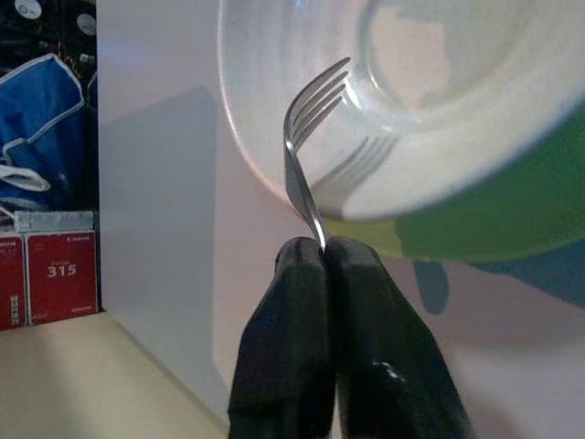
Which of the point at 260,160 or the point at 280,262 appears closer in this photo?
the point at 280,262

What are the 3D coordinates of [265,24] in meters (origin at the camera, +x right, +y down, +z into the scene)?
(-0.014, -0.092, 0.175)

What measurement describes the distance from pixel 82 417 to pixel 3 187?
0.440 metres

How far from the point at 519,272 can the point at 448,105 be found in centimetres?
6.9

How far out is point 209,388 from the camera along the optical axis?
34.8 cm

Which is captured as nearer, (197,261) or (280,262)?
(280,262)

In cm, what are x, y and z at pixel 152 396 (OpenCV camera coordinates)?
(-16.8, 20.7, 43.3)

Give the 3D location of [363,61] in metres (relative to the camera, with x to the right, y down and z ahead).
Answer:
(0.031, -0.072, 0.169)

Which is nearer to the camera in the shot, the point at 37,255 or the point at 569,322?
the point at 569,322

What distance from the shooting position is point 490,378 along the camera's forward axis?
0.505 ft

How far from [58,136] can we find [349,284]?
0.743 meters

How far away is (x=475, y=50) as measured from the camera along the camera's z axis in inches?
5.22

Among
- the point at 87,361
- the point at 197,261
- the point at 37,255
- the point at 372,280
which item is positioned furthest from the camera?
the point at 37,255

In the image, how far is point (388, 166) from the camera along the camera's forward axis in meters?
0.135

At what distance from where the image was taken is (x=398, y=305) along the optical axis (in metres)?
0.068

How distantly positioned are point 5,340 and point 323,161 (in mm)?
641

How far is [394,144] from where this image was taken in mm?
147

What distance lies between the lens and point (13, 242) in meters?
0.588

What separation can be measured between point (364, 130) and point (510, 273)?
81 millimetres

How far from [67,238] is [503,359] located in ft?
2.227

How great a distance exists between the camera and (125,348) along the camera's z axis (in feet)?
1.784

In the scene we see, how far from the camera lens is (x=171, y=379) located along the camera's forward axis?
0.470 m

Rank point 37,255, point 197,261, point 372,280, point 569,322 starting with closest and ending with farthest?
point 372,280 → point 569,322 → point 197,261 → point 37,255
